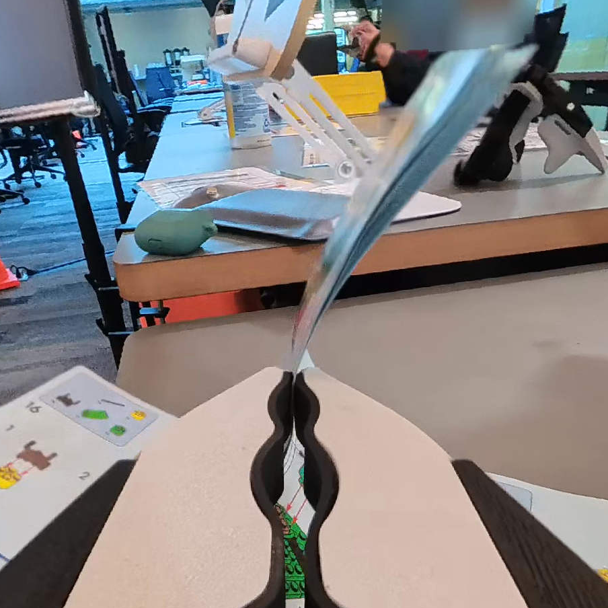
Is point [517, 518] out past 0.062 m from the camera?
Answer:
Yes.
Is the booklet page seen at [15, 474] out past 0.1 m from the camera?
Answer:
Yes.
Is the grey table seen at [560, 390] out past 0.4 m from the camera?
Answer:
No.
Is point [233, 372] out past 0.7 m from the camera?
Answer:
No.
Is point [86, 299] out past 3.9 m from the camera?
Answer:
No.
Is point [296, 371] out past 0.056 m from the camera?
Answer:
Yes.
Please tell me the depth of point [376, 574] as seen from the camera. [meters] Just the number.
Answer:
0.069
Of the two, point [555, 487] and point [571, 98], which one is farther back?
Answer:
point [571, 98]
